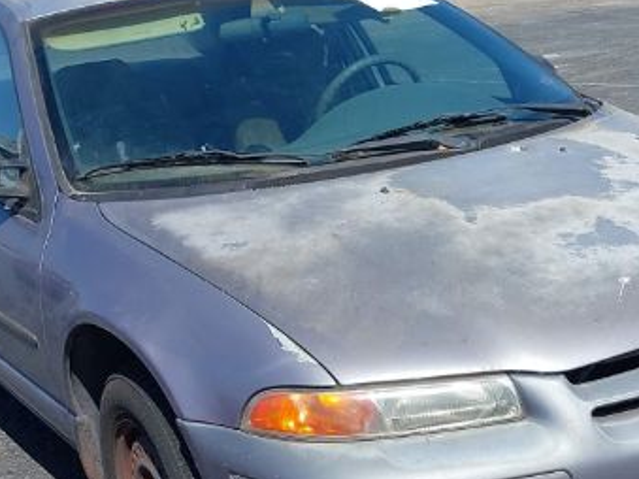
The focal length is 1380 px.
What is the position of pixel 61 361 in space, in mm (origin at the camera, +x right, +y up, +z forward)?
(-693, -329, 3766)

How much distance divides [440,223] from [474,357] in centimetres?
57

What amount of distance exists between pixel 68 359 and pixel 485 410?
133 centimetres

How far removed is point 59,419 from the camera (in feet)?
12.9

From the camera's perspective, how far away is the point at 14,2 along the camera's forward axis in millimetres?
4672

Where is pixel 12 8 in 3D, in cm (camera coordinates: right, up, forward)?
(-98, 74, 461)

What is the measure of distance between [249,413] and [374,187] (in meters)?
0.91

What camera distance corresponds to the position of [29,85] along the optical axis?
4.19 meters

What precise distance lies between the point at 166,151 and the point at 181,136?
75 millimetres

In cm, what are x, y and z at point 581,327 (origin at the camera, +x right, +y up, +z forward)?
(56, -19, 294)

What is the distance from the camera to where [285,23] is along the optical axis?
4490mm

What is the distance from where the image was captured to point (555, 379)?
2884mm

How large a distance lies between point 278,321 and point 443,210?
0.63 metres

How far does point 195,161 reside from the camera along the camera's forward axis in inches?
153

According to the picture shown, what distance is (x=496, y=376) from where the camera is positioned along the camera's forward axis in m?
2.89

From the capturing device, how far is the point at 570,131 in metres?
4.13

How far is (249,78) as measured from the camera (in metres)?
4.20
